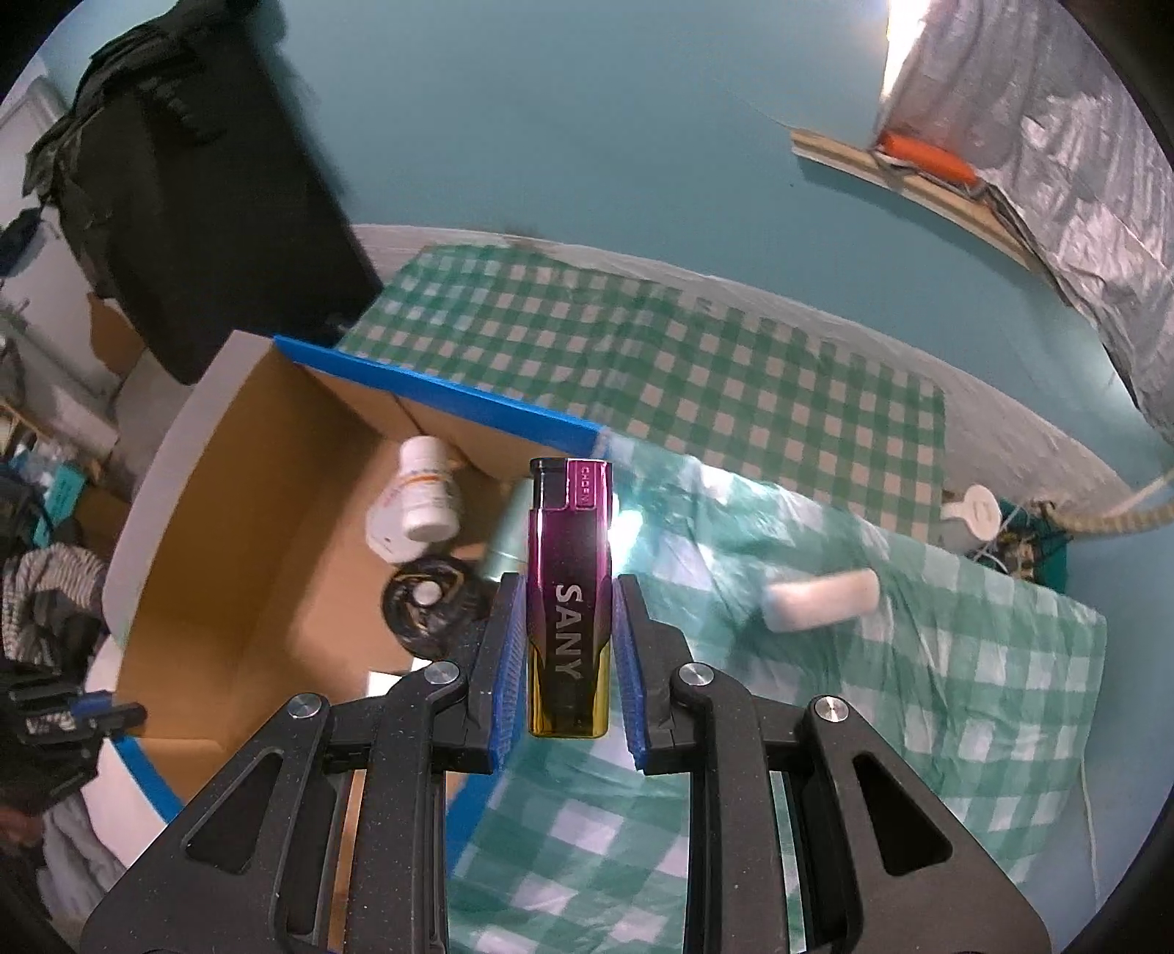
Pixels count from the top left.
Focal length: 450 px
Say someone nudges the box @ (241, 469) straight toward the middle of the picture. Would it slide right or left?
Right.
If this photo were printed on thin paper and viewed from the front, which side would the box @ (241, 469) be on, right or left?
Left.
